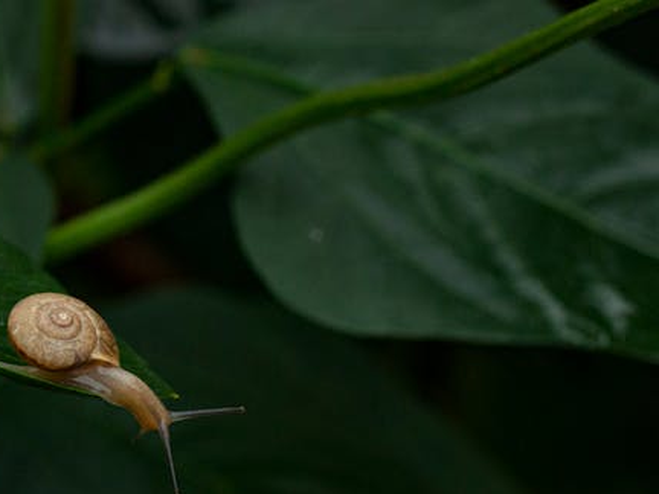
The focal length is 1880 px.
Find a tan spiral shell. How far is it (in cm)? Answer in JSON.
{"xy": [60, 333], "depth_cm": 24.5}
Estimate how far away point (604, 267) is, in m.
0.324
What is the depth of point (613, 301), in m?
0.316
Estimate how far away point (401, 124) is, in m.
0.356
